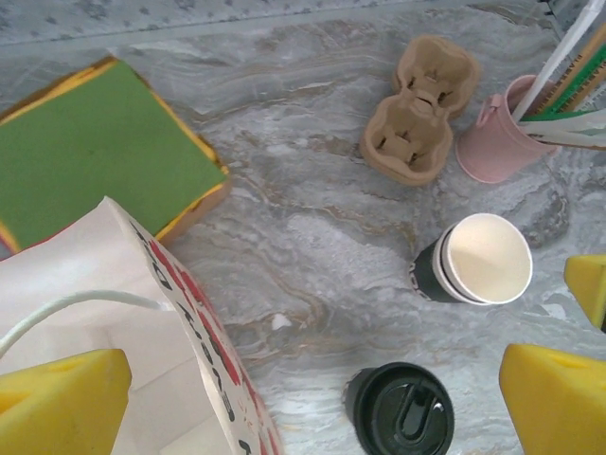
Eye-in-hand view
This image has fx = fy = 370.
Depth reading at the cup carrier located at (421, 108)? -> 47.0 cm
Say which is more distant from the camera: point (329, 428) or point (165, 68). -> Point (165, 68)
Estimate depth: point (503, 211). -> 51.7 cm
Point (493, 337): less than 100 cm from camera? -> Yes
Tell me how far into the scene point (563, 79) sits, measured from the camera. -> 43.3 cm
